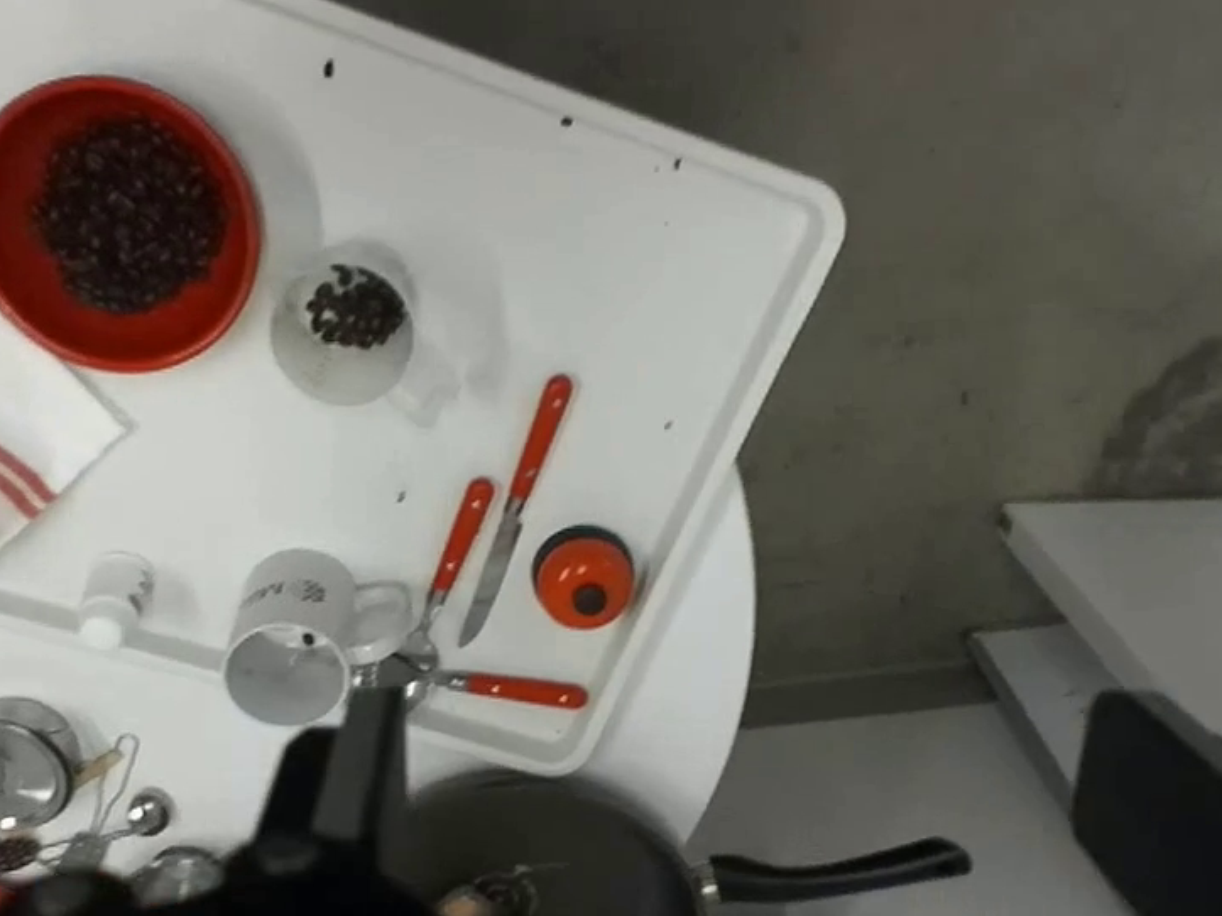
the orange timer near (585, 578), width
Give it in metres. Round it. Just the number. 0.07
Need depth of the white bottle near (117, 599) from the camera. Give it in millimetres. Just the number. 813
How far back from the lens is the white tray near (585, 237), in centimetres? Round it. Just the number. 75
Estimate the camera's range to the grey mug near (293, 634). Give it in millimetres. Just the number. 808
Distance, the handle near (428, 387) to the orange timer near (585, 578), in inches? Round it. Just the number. 6
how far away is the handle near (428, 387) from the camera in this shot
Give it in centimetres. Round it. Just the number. 79
